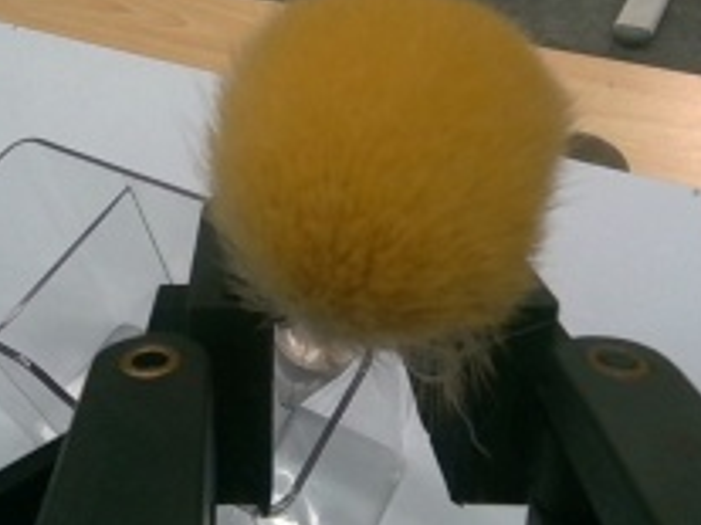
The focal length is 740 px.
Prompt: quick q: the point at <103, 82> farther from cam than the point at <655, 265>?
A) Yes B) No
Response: A

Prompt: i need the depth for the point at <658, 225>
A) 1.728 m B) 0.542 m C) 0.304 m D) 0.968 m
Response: C

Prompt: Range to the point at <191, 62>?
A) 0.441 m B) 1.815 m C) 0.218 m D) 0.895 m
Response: A

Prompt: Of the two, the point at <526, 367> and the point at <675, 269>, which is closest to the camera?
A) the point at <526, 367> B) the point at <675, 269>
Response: A

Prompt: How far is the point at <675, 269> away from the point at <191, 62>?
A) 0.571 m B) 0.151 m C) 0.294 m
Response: C

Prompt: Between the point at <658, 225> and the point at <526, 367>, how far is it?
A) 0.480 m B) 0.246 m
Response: B

